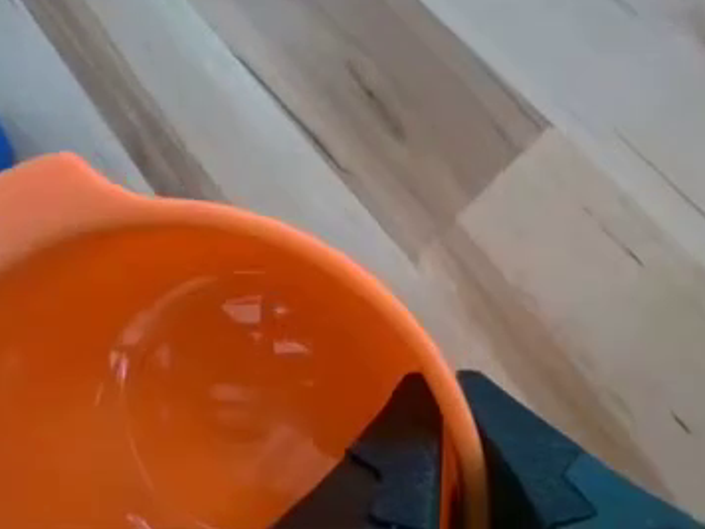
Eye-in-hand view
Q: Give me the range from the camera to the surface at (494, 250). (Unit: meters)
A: about 0.142 m
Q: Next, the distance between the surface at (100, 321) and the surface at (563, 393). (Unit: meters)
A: about 0.091 m
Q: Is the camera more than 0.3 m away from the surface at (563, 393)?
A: no
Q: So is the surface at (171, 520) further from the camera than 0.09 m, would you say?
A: yes
